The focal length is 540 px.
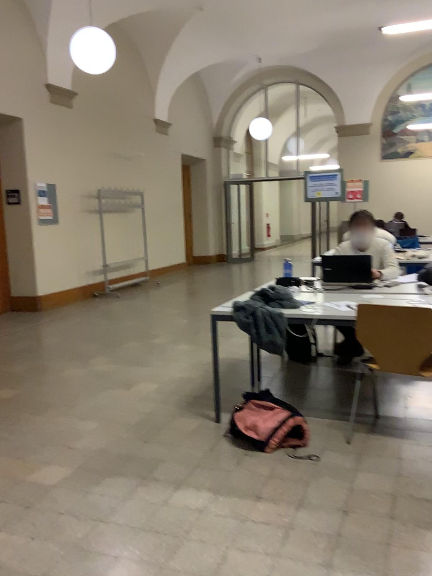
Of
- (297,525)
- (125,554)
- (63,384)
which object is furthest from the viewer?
(63,384)

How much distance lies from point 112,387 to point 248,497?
189 cm

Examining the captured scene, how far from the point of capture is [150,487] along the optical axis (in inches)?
104

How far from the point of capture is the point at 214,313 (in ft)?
11.0

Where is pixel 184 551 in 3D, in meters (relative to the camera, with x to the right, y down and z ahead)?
(-0.12, 1.03, 2.14)

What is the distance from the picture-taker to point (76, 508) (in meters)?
2.47

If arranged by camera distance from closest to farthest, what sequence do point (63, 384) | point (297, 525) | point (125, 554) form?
1. point (125, 554)
2. point (297, 525)
3. point (63, 384)

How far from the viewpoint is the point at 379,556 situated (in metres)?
2.07

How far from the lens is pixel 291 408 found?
3.33 m

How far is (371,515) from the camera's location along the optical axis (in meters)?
2.35

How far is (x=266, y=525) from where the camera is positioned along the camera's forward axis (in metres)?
2.30

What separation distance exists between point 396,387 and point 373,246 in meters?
1.15

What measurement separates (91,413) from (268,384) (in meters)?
1.35

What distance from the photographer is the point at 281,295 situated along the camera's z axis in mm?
3508

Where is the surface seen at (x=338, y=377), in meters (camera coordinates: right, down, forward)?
(0.95, 0.70, 4.24)

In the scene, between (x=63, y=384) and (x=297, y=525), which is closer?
(x=297, y=525)

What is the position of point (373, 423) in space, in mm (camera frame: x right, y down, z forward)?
(975, 836, 3355)

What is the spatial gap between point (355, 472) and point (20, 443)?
1904 millimetres

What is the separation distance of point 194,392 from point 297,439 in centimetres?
115

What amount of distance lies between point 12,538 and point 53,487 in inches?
16.5

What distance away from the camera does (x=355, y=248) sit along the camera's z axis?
4.44 metres

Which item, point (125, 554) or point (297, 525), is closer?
point (125, 554)
